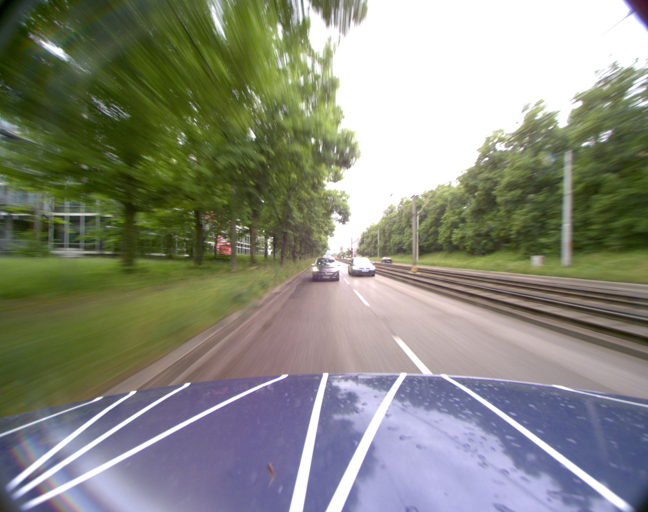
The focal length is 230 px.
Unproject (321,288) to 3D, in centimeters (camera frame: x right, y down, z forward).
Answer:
(-14, 168, 1183)

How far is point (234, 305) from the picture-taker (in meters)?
6.28

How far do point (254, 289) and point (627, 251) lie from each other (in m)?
27.0

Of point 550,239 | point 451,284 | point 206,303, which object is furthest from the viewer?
point 550,239

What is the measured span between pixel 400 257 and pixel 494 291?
2124 inches

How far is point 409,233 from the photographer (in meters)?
54.4

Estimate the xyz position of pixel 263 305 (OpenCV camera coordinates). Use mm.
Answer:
(-2027, 1649, 7689)

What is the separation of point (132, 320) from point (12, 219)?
127ft

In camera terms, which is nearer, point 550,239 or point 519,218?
point 550,239

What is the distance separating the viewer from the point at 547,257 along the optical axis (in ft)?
73.0

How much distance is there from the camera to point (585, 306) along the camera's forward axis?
24.4ft

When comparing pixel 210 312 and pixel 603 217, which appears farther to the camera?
pixel 603 217

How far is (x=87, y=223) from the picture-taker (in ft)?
93.2

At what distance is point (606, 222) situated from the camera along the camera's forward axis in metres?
18.0

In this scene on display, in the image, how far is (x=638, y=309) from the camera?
6.47 metres

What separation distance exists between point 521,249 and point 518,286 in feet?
67.4

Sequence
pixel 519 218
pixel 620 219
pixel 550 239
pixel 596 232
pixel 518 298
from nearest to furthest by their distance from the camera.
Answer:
pixel 518 298 → pixel 620 219 → pixel 596 232 → pixel 550 239 → pixel 519 218

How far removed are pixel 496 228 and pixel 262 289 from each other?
1262 inches

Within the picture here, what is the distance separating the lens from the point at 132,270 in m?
11.6

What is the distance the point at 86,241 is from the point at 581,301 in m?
37.4

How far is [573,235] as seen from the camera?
20172 mm

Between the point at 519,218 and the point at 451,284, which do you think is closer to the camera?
the point at 451,284

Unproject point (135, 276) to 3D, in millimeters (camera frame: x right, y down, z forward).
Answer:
(-7727, 852, 9528)
